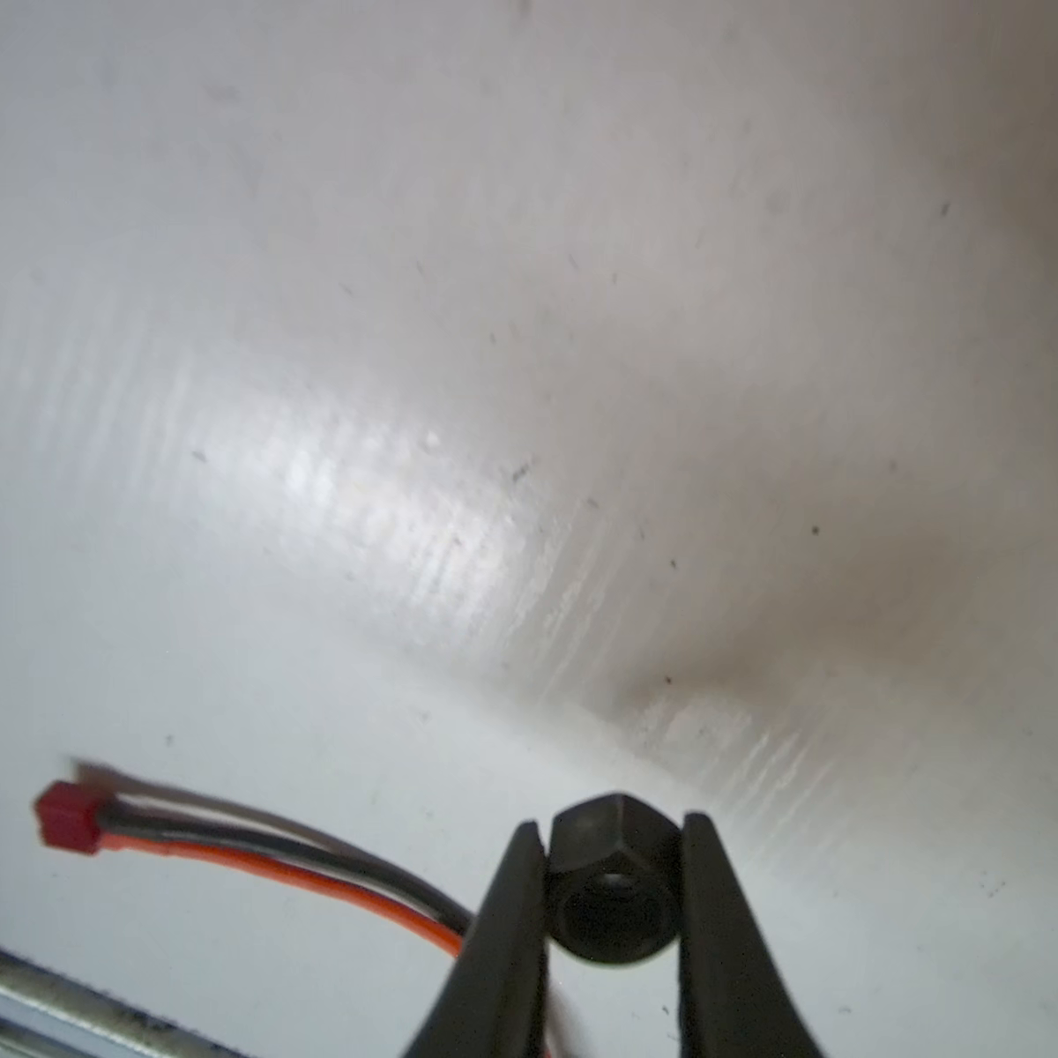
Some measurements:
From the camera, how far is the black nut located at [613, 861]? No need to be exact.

Roughly 8 cm.

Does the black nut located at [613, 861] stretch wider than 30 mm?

No.

